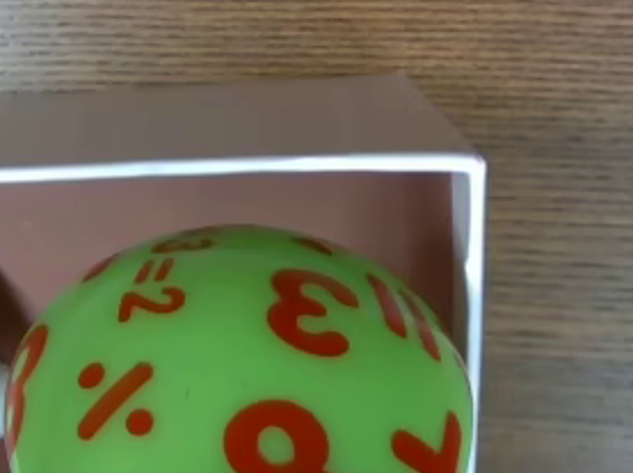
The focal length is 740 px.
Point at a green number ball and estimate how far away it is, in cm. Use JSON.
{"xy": [247, 453], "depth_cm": 6.7}
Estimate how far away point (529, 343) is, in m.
0.191
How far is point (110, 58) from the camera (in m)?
0.177
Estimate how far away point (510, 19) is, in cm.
16.5
